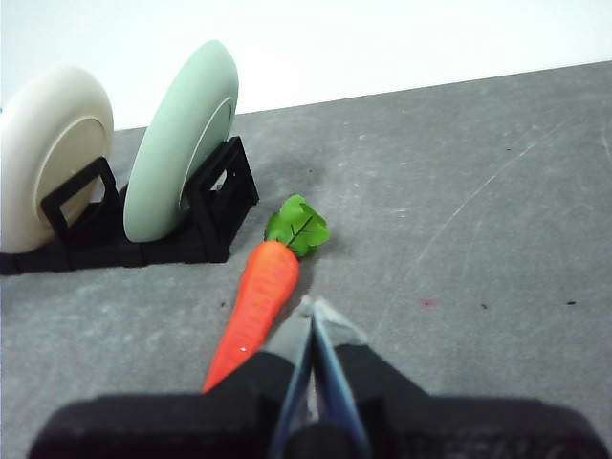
in-plane offset from the tool axis to the plate at (194,117)	left 9.0 cm, up 3.2 cm
the carrot at (296,229) depth (from camera)	35.1 cm
fingertip-to-carrot at (296,229) lateral offset	left 1.3 cm
forward fingertip travel left to the plate at (194,117)	22.2 cm
